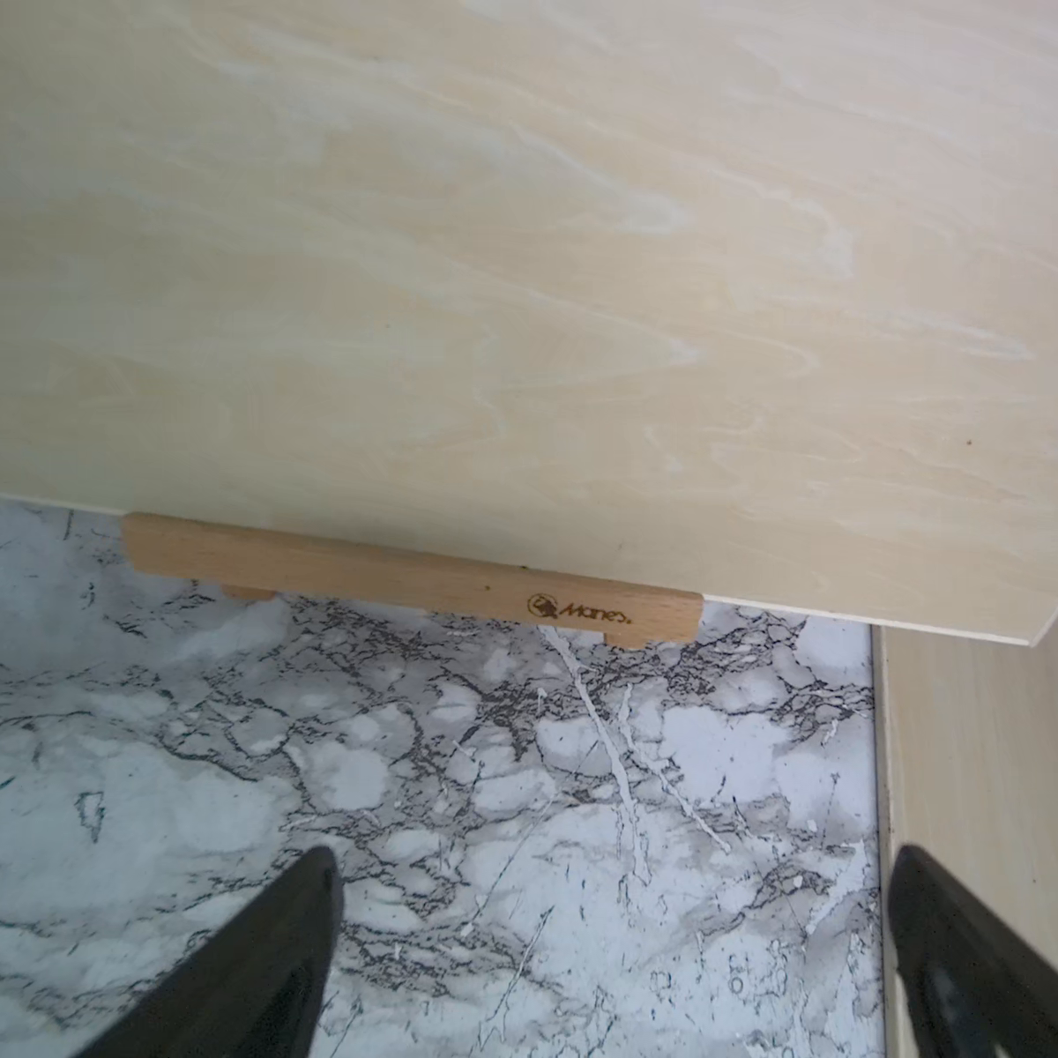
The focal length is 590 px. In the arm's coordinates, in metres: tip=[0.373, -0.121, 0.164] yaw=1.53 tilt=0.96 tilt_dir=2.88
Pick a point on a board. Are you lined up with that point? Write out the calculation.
Board: at (788, 306)
Where the gripper would land, going straight down: (483, 858)
Error right in the picture ≈ 0.047 m
Error up in the picture ≈ 0.120 m
Picture right, in the arm's axes = (cos(yaw), sin(yaw)) = (cos(1.53), sin(1.53)) = (0.041, 0.999)
Picture up, in the arm's axes = (-sin(yaw), cos(yaw)) = (-0.999, 0.041)
Move = error right · picture right + error up · picture up = 0.047 · (0.041, 0.999) + 0.120 · (-0.999, 0.041) = (-0.118, 0.052) m
Target = tip + move = (0.373, -0.121) + (-0.118, 0.052) = (0.255, -0.069) m
Length of the move = √((-0.118)² + 0.052²) = 0.129 m
Lined up (within 0.02 m)? 0.129 ≥ 0.02, so no
